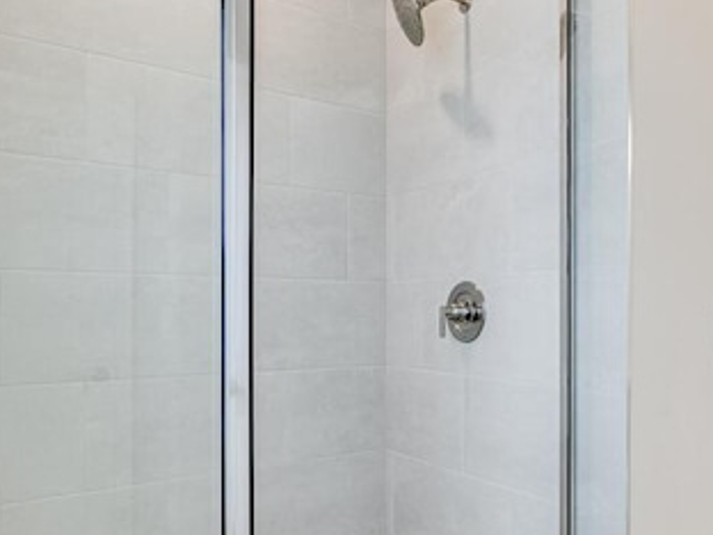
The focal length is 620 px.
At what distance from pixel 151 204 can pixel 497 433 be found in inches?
34.4

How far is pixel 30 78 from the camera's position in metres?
1.12

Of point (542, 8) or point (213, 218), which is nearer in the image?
point (213, 218)

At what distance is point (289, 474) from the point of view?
1321 mm

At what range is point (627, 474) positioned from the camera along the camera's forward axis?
1.18m

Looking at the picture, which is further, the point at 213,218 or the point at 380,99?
the point at 380,99

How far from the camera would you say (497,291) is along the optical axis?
1410 millimetres

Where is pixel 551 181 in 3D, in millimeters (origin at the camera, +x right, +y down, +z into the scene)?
(443, -189, 1369)

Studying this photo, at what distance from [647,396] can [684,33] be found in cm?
73

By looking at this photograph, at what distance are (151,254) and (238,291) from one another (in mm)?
159

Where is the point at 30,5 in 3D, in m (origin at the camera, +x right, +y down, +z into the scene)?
(-0.52, -0.42, 1.13)

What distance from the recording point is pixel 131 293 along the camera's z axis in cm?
113

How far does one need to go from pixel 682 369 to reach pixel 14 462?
1.22 m

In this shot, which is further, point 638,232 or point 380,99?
point 380,99

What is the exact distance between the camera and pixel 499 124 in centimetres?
143

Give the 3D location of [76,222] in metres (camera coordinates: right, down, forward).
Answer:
(-0.46, -0.07, 1.12)

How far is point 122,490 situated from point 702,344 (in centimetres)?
112

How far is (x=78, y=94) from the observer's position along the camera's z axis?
44.9 inches

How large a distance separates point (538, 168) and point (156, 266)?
2.71 ft

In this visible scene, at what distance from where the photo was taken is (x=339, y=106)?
142 cm

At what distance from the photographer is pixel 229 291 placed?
1.17 meters
